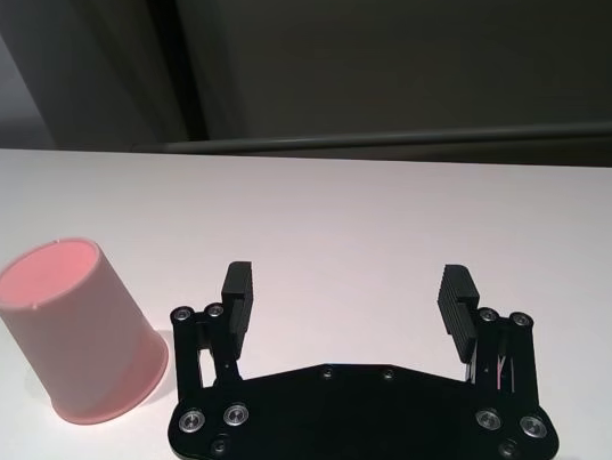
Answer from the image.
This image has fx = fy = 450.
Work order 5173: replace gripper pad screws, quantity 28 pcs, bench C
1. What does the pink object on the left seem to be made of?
It seems to be made of plastic.
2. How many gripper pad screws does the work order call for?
The work order calls for 28 pcs.
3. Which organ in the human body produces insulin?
The pancreas
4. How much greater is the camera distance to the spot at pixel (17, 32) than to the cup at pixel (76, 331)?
Along the optical axis, the spot at pixel (17, 32) is offset behind the cup at pixel (76, 331) by 36.2 cm.
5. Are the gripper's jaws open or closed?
Open
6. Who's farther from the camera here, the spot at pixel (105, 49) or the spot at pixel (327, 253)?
When the spot at pixel (105, 49) and the spot at pixel (327, 253) are compared by camera distance, the farther is the spot at pixel (105, 49).
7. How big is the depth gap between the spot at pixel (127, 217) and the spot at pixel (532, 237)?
The range offset of the spot at pixel (127, 217) beyond the spot at pixel (532, 237) is 9.7 cm.
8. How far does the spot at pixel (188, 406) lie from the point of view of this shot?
Relative to the camera, the spot at pixel (188, 406) sits at a depth of 11.0 cm.
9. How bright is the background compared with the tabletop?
The background is dark, while the tabletop is brightly lit.
